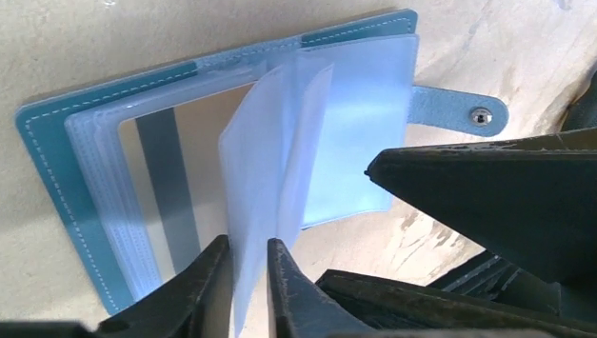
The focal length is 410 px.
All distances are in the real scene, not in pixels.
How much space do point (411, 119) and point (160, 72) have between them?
0.454 ft

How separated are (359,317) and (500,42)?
0.207 meters

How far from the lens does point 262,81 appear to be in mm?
152

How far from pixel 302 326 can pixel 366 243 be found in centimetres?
21.1

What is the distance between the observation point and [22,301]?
5.87 inches

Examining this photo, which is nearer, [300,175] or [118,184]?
[118,184]

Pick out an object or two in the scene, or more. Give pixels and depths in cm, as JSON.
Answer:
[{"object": "silvery-grey card", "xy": [171, 184], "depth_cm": 14.8}]

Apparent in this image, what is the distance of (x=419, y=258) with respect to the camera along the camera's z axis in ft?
1.110

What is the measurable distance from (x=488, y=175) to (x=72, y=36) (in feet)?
0.420

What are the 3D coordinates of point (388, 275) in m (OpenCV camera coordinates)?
(0.069, 0.083, 0.323)

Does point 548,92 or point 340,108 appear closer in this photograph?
point 340,108

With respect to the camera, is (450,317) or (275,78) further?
(275,78)

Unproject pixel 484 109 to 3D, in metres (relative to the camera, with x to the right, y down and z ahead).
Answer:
(0.089, -0.029, 0.204)

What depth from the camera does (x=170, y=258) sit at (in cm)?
16.6

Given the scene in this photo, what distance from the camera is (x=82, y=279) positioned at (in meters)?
0.160

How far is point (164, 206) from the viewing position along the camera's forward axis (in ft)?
0.496

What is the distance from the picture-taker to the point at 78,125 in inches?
4.79

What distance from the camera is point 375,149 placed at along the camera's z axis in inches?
7.94
